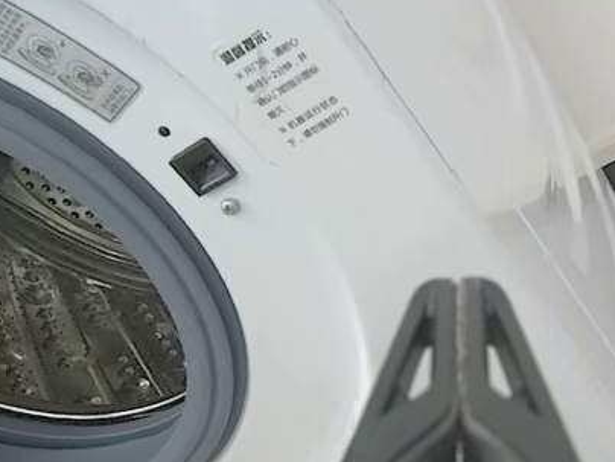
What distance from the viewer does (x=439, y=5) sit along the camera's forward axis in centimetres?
46.2

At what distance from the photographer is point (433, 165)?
31.4cm

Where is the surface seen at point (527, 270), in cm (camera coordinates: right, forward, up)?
(10.3, 34.2, -1.8)

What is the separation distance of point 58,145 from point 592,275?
0.34 meters

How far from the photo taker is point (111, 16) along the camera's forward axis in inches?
11.84

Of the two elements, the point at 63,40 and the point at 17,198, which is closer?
the point at 63,40

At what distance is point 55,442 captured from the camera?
598 mm

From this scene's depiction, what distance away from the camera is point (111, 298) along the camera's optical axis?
0.87 m

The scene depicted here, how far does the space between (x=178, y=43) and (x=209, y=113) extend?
0.04 meters

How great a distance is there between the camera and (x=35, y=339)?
2.639 ft

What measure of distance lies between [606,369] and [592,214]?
280mm

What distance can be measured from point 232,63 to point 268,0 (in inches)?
1.16

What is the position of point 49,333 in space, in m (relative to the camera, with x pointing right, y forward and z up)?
(-0.256, 0.813, -0.104)

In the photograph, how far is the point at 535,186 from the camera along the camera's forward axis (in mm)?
461

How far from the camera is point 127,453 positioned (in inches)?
21.15

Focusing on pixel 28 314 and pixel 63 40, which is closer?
pixel 63 40

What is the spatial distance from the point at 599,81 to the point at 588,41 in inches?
2.11

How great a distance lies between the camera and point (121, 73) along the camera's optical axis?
1.106 ft

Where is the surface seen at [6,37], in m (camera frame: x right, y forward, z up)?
(-0.122, 0.338, 0.079)

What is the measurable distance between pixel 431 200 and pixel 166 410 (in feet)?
1.09
